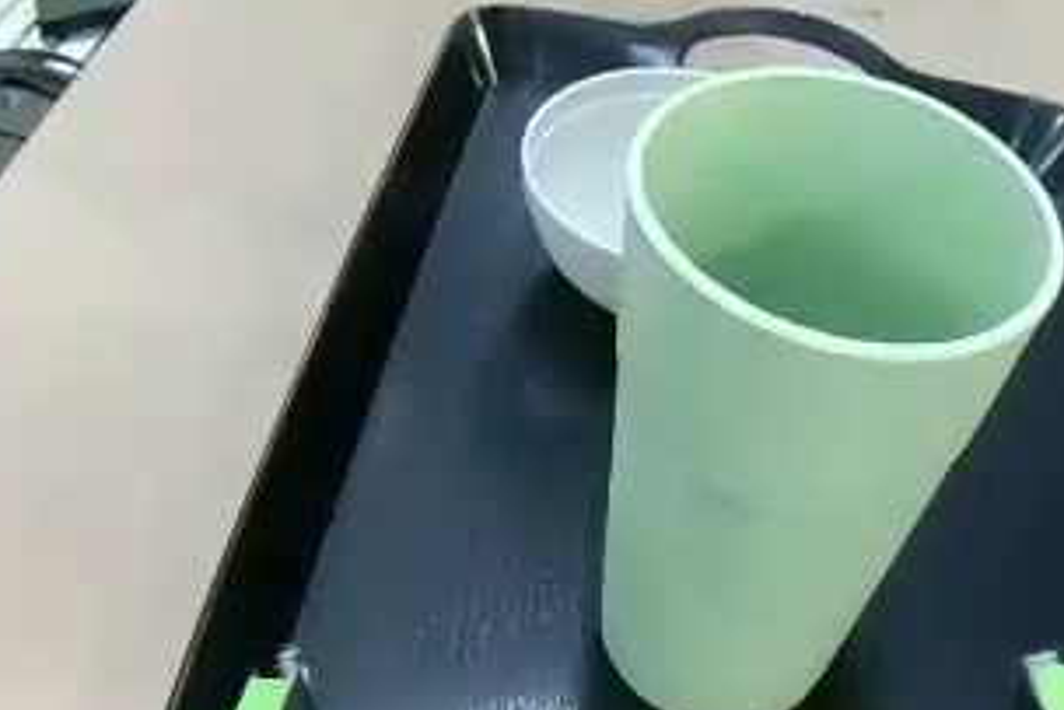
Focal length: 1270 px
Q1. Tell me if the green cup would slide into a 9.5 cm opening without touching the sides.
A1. yes

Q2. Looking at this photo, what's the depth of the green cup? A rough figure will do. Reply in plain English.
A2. Around 22 cm.

